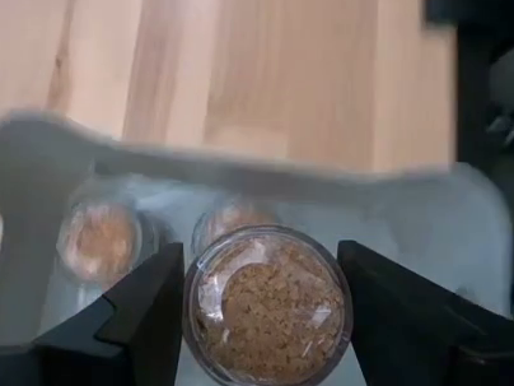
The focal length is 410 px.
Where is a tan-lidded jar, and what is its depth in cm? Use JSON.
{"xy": [266, 297], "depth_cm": 8.7}
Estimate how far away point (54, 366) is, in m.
0.038
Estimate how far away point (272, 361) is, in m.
0.085
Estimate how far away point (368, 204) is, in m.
0.226
